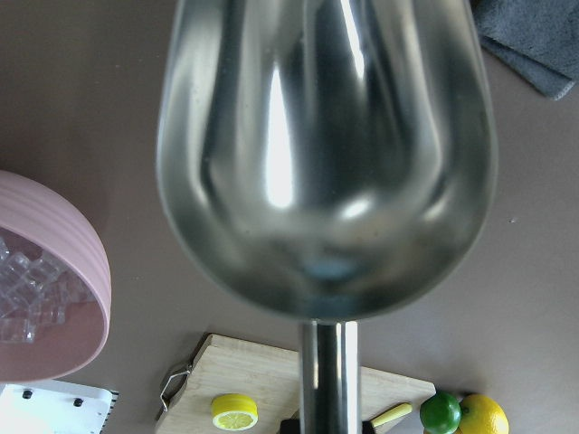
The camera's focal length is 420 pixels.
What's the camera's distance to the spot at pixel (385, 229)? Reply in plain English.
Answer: From where the picture was taken, the spot at pixel (385, 229) is about 9.6 centimeters away.
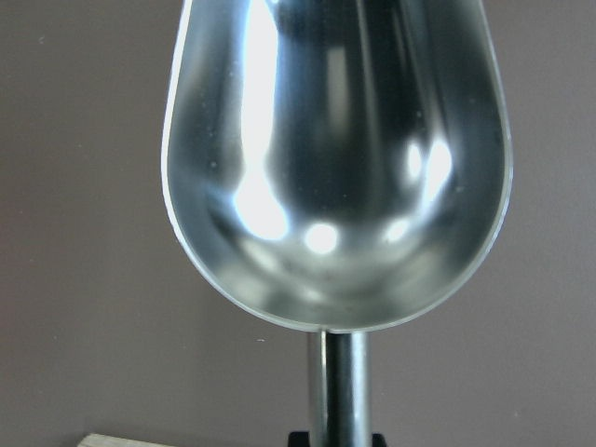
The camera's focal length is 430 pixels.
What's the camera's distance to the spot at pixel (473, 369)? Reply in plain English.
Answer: From where the picture was taken, the spot at pixel (473, 369) is about 30.0 centimeters away.
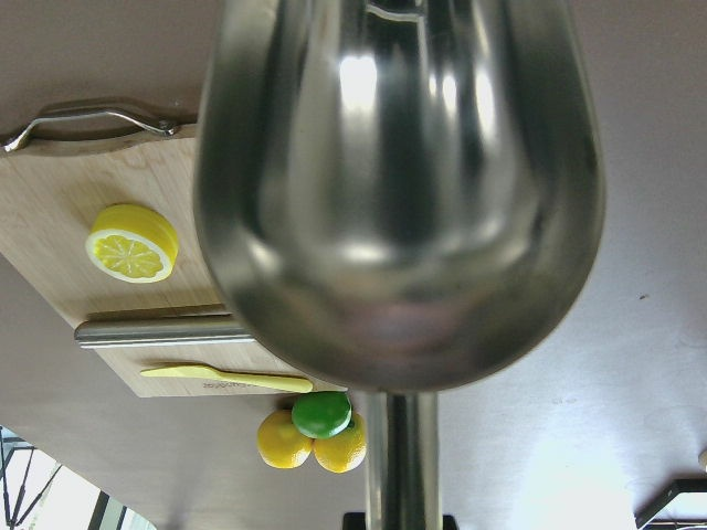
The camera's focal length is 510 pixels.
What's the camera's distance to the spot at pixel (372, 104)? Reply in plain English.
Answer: From where the picture was taken, the spot at pixel (372, 104) is about 12.4 centimeters away.
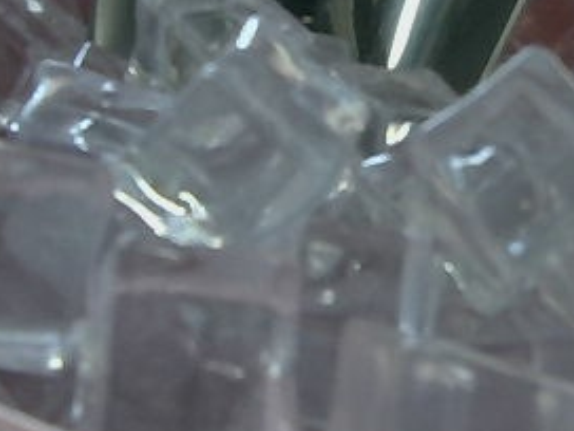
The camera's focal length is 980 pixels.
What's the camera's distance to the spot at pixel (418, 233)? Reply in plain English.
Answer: From where the picture was taken, the spot at pixel (418, 233) is about 12.6 centimeters away.
